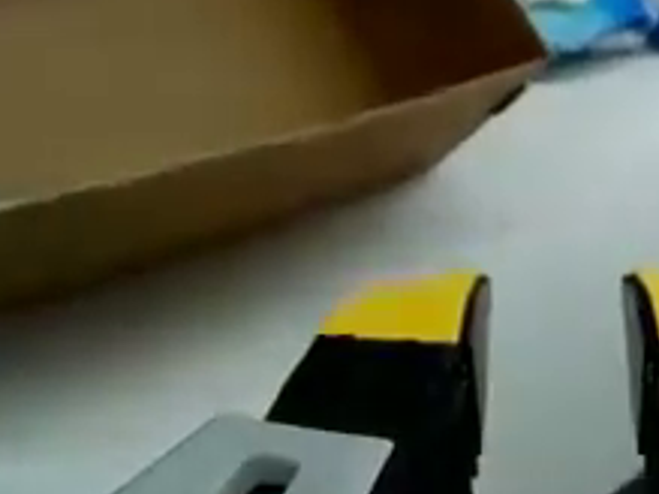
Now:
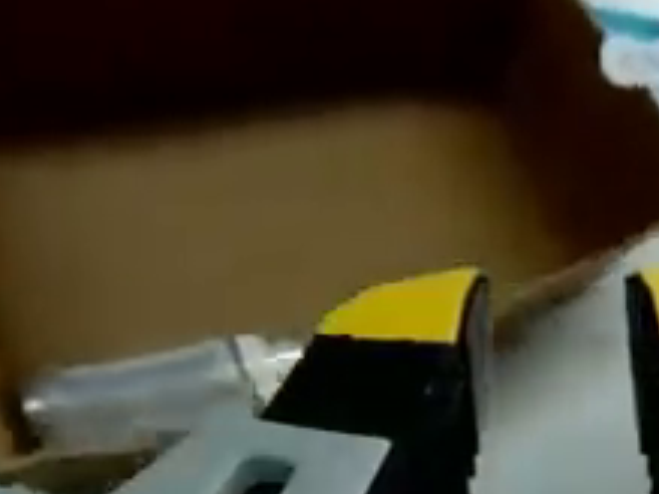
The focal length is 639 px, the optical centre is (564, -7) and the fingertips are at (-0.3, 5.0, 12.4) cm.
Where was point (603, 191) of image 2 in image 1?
[431, 60]
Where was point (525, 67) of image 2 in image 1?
out of view
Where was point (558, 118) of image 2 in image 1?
out of view
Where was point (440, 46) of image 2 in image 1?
out of view
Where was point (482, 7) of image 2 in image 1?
out of view
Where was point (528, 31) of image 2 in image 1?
out of view
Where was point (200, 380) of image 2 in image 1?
out of view
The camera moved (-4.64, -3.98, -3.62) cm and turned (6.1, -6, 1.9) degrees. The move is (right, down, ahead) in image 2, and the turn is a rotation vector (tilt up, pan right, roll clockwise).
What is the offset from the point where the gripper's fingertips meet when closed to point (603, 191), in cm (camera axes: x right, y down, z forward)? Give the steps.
Match in image 1: (431, 60)
Lens distortion: small
With the camera's turn undone = (431, 60) rotated by (-6.1, 6, -1.9) degrees = (501, 132)
Disparity in x = 501 − 603 = -102 px
Pixels from centre = 501 − 564 = -63 px
Depth = (focal length × move right − pixels from centre × move ahead) / disparity = (639 × (-4.64) − (-63) × (-3.62)) / (-102) = (-2964.96 − 228.06) / (-102) = -3193.02 / (-102) = 31.3 cm
Right of the camera ≈ 2.0 cm
Down from the camera ≈ 10.0 cm
From the fingertips = (right, down, depth) − fingertips = (2.0, 10.0, 31.3) − (-0.3, 5.0, 12.4) = (2.3, 5.0, 18.9) cm
Between the fingers? no
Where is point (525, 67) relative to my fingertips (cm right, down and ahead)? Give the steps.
Match in image 1: out of view, so can't triangulate
Estimated depth ≈ 34.0 cm
Right of the camera = (x − centre x) × depth / focal length = (525 − 564) × 34.0 / 639 = -2.1 cm
Down from the camera = (y − centre y) × depth / focal length = (67 − (-7)) × 34.0 / 639 = 3.9 cm
From the fingertips = (right, down, depth) − fingertips = (-2.1, 3.9, 34.0) − (-0.3, 5.0, 12.4) = (-1.8, -1.1, 21.6) cm
Between the fingers? no
